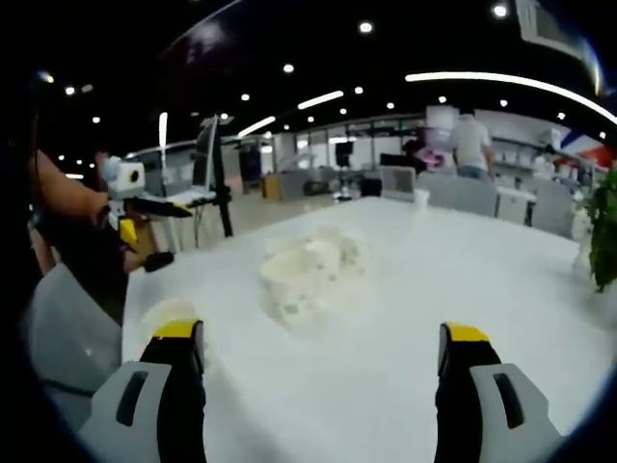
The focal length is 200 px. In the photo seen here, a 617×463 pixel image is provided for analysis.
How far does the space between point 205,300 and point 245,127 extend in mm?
6210

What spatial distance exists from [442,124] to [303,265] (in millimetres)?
5099

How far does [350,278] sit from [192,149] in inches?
249.58

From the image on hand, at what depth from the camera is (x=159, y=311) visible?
16.1 centimetres

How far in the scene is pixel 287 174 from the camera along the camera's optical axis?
505.0 cm

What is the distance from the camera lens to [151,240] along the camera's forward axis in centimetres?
142.7

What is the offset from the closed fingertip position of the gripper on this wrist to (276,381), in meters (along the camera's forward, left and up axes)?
(0.048, 0.056, -0.104)

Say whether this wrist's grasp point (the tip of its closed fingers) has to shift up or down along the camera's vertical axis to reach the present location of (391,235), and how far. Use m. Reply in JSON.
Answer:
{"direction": "up", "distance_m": 0.051}

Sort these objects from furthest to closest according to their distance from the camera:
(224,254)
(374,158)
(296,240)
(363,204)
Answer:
1. (374,158)
2. (363,204)
3. (224,254)
4. (296,240)

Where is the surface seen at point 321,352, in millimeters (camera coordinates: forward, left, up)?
(216, -4, -142)

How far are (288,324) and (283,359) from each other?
2.47 inches

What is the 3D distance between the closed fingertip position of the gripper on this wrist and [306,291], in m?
0.129

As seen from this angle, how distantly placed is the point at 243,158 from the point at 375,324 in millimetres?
5935

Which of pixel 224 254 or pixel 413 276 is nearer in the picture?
pixel 413 276

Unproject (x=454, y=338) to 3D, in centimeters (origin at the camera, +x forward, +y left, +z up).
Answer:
(7.6, -6.9, -5.2)

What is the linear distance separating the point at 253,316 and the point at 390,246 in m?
0.370

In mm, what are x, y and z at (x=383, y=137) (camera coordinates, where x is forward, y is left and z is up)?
(4960, -1795, 2664)

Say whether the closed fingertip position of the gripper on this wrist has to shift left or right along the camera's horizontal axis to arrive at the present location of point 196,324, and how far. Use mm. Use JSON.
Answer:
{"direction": "left", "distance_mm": 83}

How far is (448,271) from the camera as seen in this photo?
1.164ft

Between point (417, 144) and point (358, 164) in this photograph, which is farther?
point (358, 164)

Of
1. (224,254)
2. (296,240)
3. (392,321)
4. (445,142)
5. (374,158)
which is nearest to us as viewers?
(392,321)

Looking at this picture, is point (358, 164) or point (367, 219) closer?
point (367, 219)

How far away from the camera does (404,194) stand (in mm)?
2159

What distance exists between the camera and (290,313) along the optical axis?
25.5 cm

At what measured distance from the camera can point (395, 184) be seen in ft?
7.293

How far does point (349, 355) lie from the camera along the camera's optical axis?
0.208 metres

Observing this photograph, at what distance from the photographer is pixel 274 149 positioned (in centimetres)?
541.0
